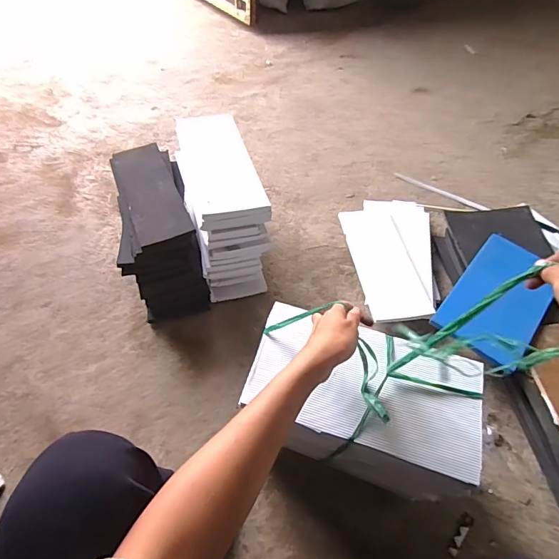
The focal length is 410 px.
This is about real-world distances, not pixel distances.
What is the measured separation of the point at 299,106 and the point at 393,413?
43.69 inches

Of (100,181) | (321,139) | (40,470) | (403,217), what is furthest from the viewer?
(321,139)

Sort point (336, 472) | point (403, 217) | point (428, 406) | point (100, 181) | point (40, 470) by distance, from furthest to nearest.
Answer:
point (100, 181) > point (403, 217) > point (336, 472) > point (428, 406) > point (40, 470)

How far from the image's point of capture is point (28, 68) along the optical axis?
1.548m

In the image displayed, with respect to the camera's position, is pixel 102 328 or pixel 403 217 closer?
pixel 102 328

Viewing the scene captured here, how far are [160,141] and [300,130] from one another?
43.0 centimetres

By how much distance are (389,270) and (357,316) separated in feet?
1.421

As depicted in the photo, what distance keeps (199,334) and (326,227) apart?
408 millimetres

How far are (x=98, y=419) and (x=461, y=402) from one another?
0.583 m

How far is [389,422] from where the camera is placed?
1.734 ft

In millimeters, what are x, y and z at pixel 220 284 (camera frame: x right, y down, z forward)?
(-123, 10, 853)

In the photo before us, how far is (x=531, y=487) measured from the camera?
71.7 centimetres

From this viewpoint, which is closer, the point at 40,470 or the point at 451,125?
the point at 40,470

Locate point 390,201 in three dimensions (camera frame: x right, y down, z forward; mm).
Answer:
(275, -197, 1053)

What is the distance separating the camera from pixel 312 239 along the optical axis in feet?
3.245

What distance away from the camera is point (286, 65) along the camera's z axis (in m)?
1.526

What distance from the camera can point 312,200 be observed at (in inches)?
42.22

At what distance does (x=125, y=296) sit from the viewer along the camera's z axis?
87.5 centimetres

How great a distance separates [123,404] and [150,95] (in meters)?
1.088

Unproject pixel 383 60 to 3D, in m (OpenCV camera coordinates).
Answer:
(0.391, -0.834, 1.565)

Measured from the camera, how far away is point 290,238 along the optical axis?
0.987m

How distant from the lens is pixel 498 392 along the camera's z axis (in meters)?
0.805

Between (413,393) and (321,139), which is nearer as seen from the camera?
(413,393)
